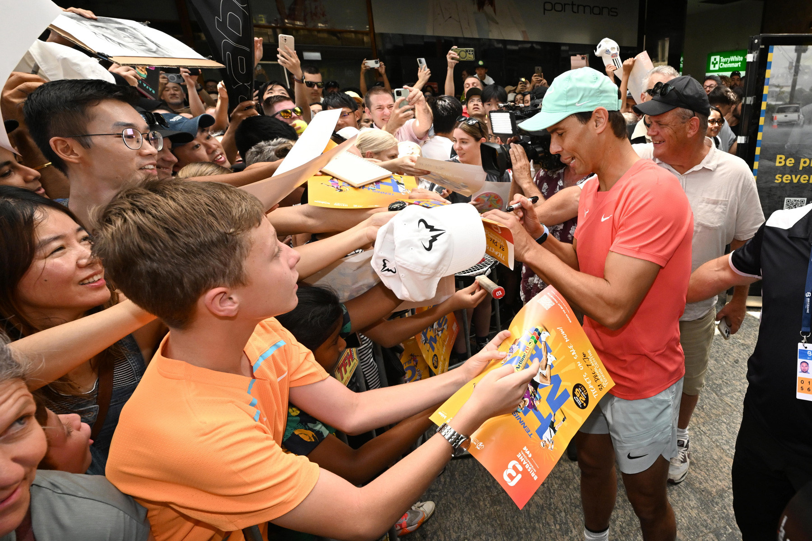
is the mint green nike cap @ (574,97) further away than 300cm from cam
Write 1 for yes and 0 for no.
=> 0
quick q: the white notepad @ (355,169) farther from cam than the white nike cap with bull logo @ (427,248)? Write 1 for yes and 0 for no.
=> 1
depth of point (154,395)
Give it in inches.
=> From where the picture was taken, point (154,395) is about 33.6in away.
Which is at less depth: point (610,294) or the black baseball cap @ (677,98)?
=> Comparing point (610,294) and the black baseball cap @ (677,98), the smaller distance from the camera belongs to point (610,294).
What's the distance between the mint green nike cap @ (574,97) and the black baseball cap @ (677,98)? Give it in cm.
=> As the crow flies, the mint green nike cap @ (574,97) to the black baseball cap @ (677,98) is 65.0cm.
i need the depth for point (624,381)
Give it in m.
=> From the viewpoint of this photo, point (624,381) is 1.262m away.
